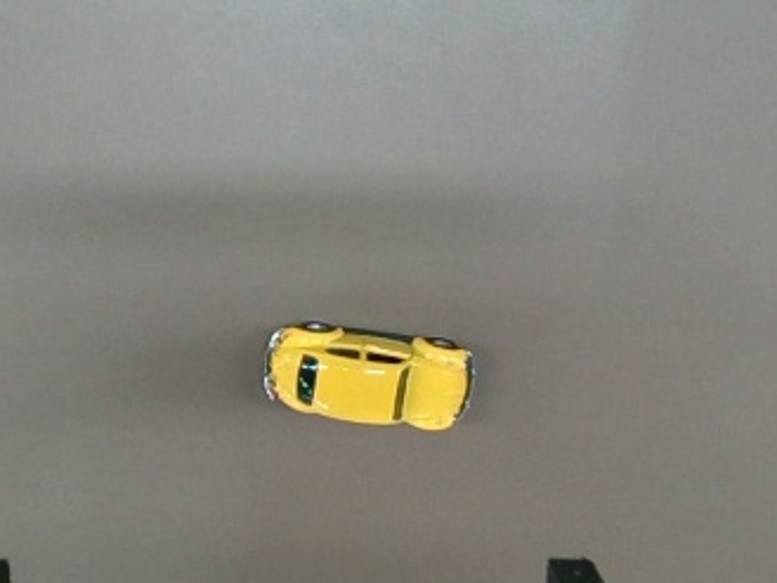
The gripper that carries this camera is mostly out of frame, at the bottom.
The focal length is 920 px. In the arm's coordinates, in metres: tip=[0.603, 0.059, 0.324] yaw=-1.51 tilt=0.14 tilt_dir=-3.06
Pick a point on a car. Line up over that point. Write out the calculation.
Car: pixel (360, 376)
Going straight down, the gripper lands at: (316, 210)
Gap right in the picture ≈ 0.021 m
Gap up in the picture ≈ -0.078 m
Picture right, in the arm's axes = (cos(yaw), sin(yaw)) = (cos(-1.51), sin(-1.51)) = (0.061, -0.998)
Picture up, in the arm's axes = (-sin(yaw), cos(yaw)) = (0.998, 0.061)
Move = gap right × picture right + gap up × picture up = 0.021 × (0.061, -0.998) + (-0.078) × (0.998, 0.061) = (-0.077, -0.026) m
New position = tip + move = (0.603, 0.059) + (-0.077, -0.026) = (0.526, 0.033) m
Length of the move = √((-0.077)² + (-0.026)²) = 0.081 m
Lined up before the move (within 0.02 m)? 0.081 ≥ 0.02, so no
